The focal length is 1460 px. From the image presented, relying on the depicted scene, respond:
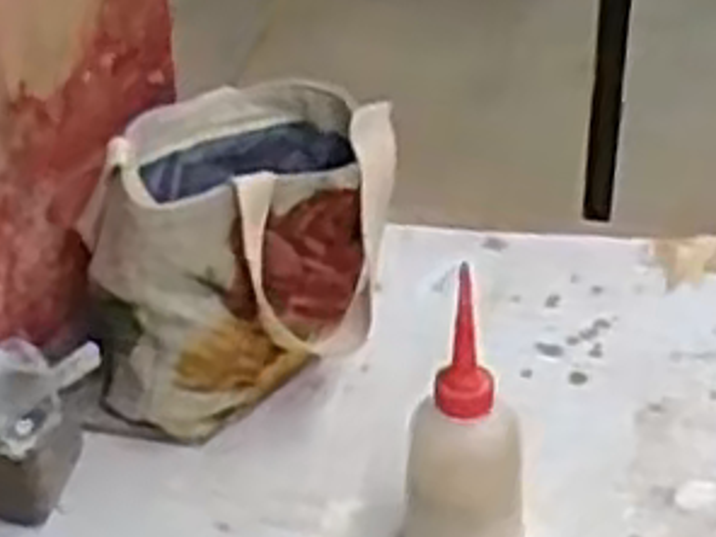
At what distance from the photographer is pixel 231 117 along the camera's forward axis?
3.038ft

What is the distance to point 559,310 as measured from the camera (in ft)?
3.209

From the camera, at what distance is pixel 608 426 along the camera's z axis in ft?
2.877

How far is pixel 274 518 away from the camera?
0.818 m

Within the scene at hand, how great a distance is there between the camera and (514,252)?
1027mm

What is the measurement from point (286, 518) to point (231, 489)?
0.119 feet

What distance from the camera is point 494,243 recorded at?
40.83 inches

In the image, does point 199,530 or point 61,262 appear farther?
point 61,262

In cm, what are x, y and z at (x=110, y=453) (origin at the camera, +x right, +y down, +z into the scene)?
(-14.6, 10.9, 85.8)

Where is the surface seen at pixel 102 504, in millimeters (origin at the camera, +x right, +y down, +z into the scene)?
(-145, 134, 825)

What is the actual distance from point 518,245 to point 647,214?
1547 millimetres

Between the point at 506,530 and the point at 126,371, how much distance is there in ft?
0.810

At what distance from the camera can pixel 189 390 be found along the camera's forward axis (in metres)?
0.846

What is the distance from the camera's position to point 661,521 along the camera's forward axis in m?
0.802

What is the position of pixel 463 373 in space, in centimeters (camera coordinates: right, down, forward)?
(5.1, 5.2, 72.5)

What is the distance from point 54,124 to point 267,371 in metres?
0.195

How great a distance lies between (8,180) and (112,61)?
0.124 metres

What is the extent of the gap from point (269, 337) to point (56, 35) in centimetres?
21.8

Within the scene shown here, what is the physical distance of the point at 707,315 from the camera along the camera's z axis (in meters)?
0.949
